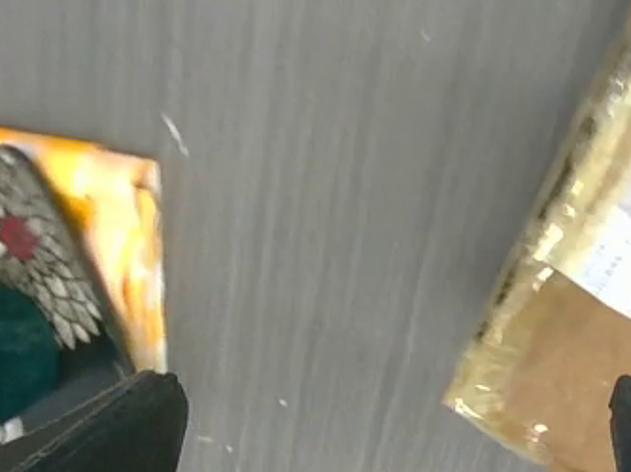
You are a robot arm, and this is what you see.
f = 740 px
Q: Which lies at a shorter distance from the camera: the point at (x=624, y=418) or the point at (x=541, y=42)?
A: The point at (x=624, y=418) sits closer.
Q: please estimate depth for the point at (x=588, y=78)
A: That's 12.2 inches.
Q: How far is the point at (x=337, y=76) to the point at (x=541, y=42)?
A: The distance is about 3.8 inches.
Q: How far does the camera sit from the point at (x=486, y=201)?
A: Approximately 13.5 inches.
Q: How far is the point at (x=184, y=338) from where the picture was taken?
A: Estimated at 17.6 inches.
